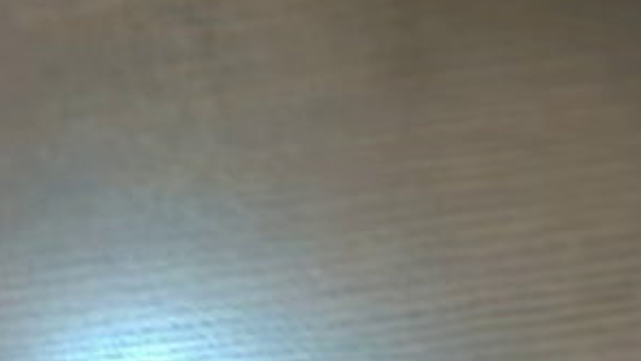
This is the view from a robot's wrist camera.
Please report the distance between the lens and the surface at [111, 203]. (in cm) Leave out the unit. 23.8
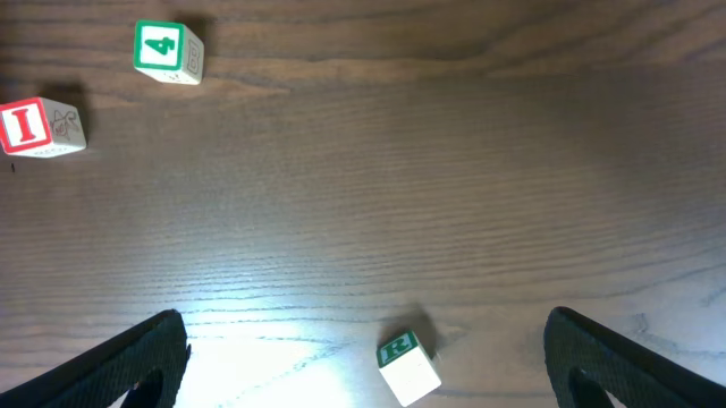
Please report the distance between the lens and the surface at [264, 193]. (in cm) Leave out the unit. 25.8
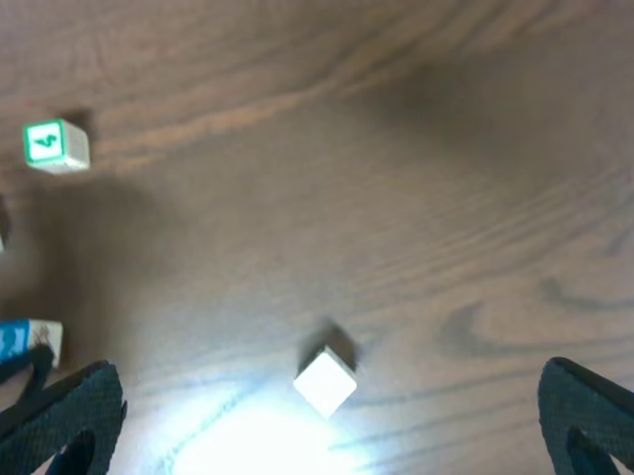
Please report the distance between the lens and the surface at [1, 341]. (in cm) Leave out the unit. 29.1
